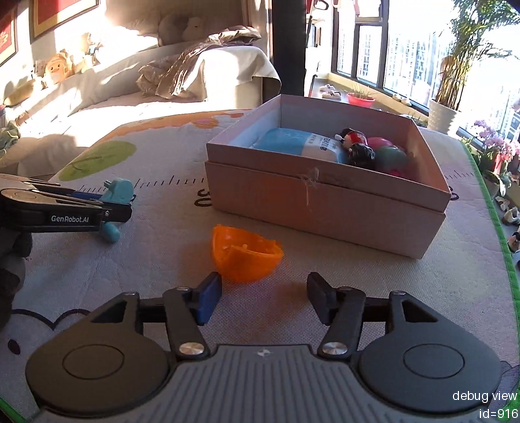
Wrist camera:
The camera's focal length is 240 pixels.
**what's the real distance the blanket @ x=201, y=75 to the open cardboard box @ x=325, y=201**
0.883 metres

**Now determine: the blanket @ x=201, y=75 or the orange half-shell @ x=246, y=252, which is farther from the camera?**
The blanket

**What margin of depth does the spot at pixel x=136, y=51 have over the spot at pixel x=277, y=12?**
0.161 metres

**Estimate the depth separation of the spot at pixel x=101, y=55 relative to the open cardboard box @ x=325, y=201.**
0.878 metres

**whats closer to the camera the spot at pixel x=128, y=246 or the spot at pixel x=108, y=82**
The spot at pixel x=128, y=246

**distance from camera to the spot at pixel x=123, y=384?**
0.038 metres

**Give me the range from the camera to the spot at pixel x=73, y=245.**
0.195 metres

